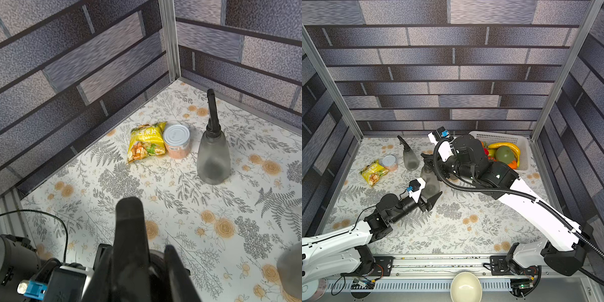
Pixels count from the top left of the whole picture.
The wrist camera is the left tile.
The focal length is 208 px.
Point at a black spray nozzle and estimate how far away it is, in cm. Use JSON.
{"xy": [213, 115], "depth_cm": 41.9}
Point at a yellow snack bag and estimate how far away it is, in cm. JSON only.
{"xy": [144, 141], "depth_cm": 62.0}
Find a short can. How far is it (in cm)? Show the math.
Position in the image: (177, 141)
Opposite edges: (164, 140), (190, 140)
Size in pixels = 190 - 164 = 26 px
Actual size: about 7.1 cm
Distance from the camera = focal length * actual size / size in pixels = 208 * 7.1 / 26 = 56.8 cm
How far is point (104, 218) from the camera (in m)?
0.55
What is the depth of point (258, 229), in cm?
44.8
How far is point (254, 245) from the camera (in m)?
0.43
